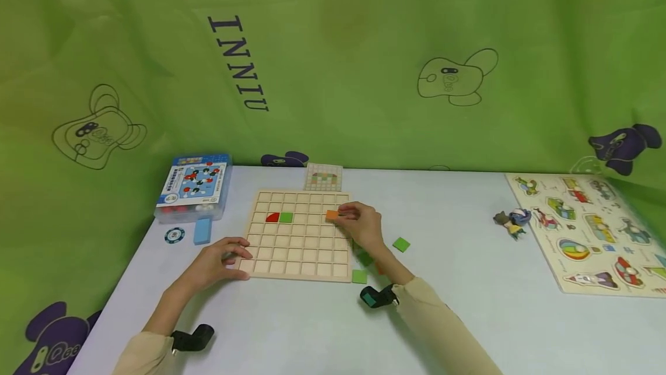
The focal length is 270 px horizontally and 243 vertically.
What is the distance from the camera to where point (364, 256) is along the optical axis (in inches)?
20.59

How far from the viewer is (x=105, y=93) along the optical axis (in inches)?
17.23

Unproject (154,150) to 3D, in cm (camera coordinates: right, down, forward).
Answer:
(-39.4, -9.1, 58.7)

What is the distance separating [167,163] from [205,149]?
0.094 m

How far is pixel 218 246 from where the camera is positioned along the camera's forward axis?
47.8 cm

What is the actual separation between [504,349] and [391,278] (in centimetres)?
23.3

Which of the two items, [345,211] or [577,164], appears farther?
[577,164]

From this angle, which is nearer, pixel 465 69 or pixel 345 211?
pixel 465 69

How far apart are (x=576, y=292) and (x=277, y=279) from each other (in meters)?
0.519

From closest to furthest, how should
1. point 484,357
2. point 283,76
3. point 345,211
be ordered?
1. point 484,357
2. point 283,76
3. point 345,211

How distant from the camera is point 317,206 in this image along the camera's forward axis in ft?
1.969

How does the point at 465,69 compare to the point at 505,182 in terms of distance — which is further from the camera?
the point at 505,182

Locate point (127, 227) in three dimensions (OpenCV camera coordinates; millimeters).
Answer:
(-392, 85, 507)

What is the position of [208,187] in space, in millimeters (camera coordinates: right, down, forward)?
(-274, 1, 589)

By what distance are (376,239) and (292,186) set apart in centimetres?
26.1

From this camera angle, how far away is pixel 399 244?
0.542 meters

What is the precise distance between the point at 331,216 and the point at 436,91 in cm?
32.3

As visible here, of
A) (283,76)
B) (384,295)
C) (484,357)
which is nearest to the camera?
(484,357)

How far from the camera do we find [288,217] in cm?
58.2

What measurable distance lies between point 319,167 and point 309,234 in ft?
0.681

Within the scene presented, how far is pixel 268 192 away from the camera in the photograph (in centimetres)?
62.6

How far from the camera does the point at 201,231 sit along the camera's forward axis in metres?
0.554

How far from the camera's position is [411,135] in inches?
22.96
